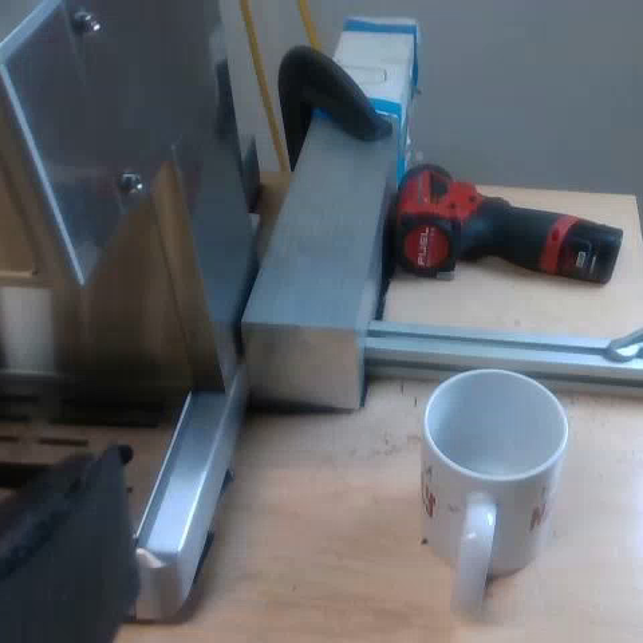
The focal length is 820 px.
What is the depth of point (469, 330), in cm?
60.0
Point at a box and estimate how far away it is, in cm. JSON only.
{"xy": [377, 54], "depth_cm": 83.0}
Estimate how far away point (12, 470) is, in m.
0.477
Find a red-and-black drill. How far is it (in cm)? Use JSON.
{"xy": [504, 235], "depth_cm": 67.9}
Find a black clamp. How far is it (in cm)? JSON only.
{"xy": [330, 94], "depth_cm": 72.2}
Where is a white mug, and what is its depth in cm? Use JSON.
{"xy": [493, 449], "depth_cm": 51.5}
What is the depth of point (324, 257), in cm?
58.1
